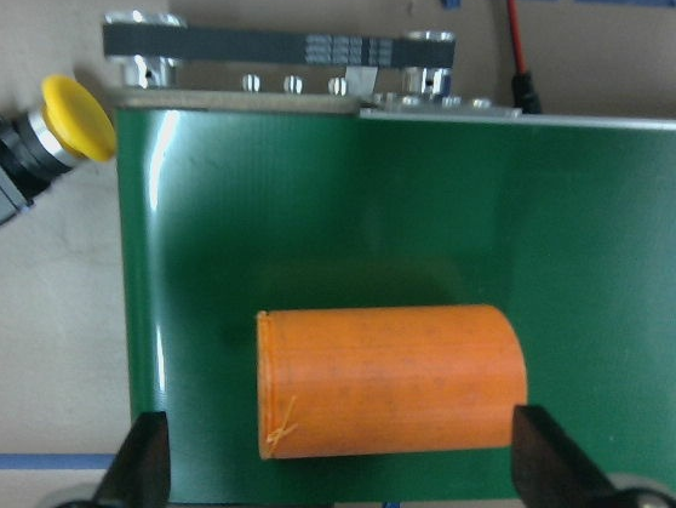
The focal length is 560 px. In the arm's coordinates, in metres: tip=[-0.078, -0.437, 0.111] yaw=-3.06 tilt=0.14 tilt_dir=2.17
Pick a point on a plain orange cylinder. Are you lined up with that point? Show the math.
Plain orange cylinder: at (356, 381)
Where the gripper would land: (333, 413)
Gap right in the picture ≈ 0.008 m
Gap up in the picture ≈ 0.008 m
Picture right, in the arm's axes = (cos(yaw), sin(yaw)) = (cos(-3.06), sin(-3.06)) = (-0.997, -0.082)
Picture up, in the arm's axes = (-sin(yaw), cos(yaw)) = (0.082, -0.997)
Move = gap right × picture right + gap up × picture up = 0.008 × (-0.997, -0.082) + 0.008 × (0.082, -0.997) = (-0.007, -0.009) m
Target = tip + move = (-0.078, -0.437) + (-0.007, -0.009) = (-0.085, -0.446) m
Length of the move = √((-0.007)² + (-0.009)²) = 0.011 m
Lined up (within 0.02 m)? 0.011 < 0.02, so yes
